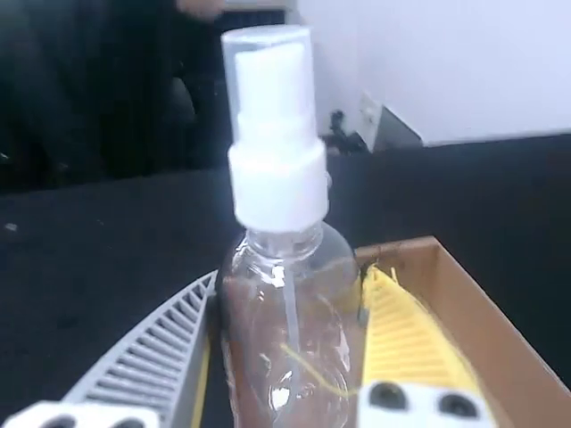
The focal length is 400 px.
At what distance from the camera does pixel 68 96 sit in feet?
1.817

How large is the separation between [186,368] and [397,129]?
56.69 inches

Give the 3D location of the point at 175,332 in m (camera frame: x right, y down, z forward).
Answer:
(-0.024, 0.030, 0.097)

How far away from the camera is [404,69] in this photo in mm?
1362

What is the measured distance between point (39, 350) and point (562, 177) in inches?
21.13

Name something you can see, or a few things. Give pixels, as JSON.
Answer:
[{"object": "capped bottle", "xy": [285, 357]}]

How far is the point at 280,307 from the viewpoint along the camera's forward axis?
0.105m

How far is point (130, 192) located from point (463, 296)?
1.089ft

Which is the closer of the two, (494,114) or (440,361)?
(440,361)

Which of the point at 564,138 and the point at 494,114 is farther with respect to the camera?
the point at 494,114

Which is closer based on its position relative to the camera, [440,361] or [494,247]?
[440,361]

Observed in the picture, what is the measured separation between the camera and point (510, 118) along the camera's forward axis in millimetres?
937

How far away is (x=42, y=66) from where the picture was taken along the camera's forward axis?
1.694ft

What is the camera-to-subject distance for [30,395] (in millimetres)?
254

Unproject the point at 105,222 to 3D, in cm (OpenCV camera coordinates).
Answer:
(-16.2, 1.3, 39.1)

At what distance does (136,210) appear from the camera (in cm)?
40.6

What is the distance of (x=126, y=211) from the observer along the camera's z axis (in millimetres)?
404

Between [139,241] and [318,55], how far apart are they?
1.533 m
